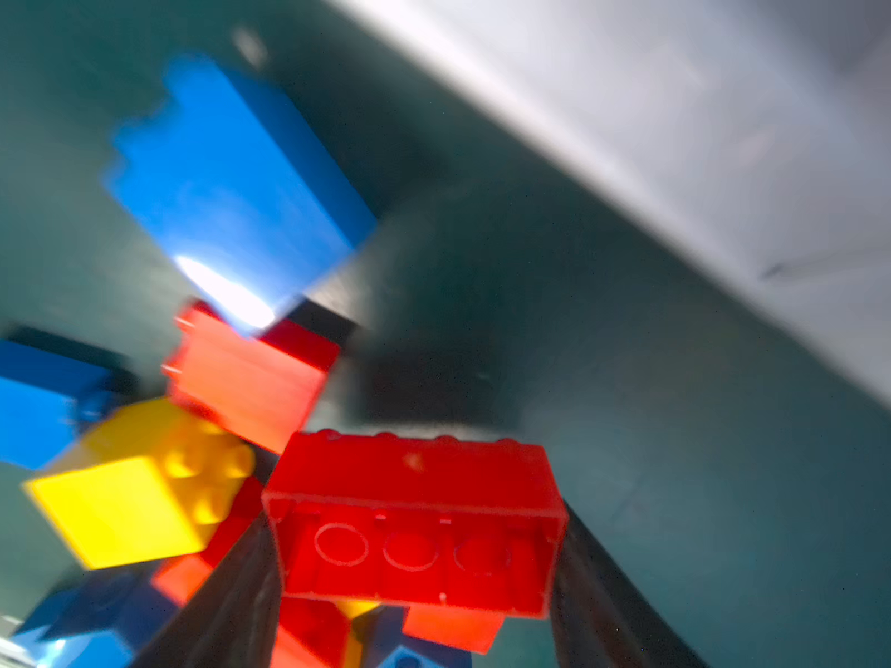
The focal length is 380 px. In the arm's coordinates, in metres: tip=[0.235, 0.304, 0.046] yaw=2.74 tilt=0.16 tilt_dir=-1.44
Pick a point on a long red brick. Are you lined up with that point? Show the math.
Long red brick: pixel (409, 491)
Spot straight below the gripper: (397, 527)
Offset right in the image: about 0.003 m
Offset up in the image: about 0.020 m
Image right, in the arm's axes = (cos(yaw), sin(yaw)) = (cos(2.74), sin(2.74)) = (-0.920, 0.391)
Image up, in the arm's axes = (-sin(yaw), cos(yaw)) = (-0.391, -0.920)
Move = offset right * image right + offset up * image up = 0.003 * (-0.920, 0.391) + 0.020 * (-0.391, -0.920) = (-0.011, -0.017) m
Goal = tip + move = (0.235, 0.304) + (-0.011, -0.017) = (0.224, 0.287) m
Length of the move = sqrt((-0.011)^2 + (-0.017)^2) = 0.02025 m
Lined up (within 0.02 m)? 0.02025 >= 0.02, so no
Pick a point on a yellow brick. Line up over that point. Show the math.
Yellow brick: pixel (137, 486)
Spot straight below the gripper: (397, 527)
Offset right in the image: about -0.069 m
Offset up in the image: about 0.006 m
Image right, in the arm's axes = (cos(yaw), sin(yaw)) = (cos(2.74), sin(2.74)) = (-0.920, 0.391)
Image up, in the arm's axes = (-sin(yaw), cos(yaw)) = (-0.391, -0.920)
Move = offset right * image right + offset up * image up = -0.069 * (-0.920, 0.391) + 0.006 * (-0.391, -0.920) = (0.061, -0.032) m
Goal = tip + move = (0.235, 0.304) + (0.061, -0.032) = (0.296, 0.272) m
Length of the move = sqrt(0.061^2 + (-0.032)^2) = 0.069 m
Lined up before moving (within 0.02 m)? 0.069 >= 0.02, so no
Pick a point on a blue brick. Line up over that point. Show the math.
Blue brick: pixel (236, 185)
Spot straight below the gripper: (397, 527)
Offset right in the image: about -0.032 m
Offset up in the image: about 0.077 m
Image right, in the arm's axes = (cos(yaw), sin(yaw)) = (cos(2.74), sin(2.74)) = (-0.920, 0.391)
Image up, in the arm's axes = (-sin(yaw), cos(yaw)) = (-0.391, -0.920)
Move = offset right * image right + offset up * image up = -0.032 * (-0.920, 0.391) + 0.077 * (-0.391, -0.920) = (-0.001, -0.083) m
Goal = tip + move = (0.235, 0.304) + (-0.001, -0.083) = (0.234, 0.221) m
Length of the move = sqrt((-0.001)^2 + (-0.083)^2) = 0.083 m
Lined up before moving (within 0.02 m)? 0.083 >= 0.02, so no
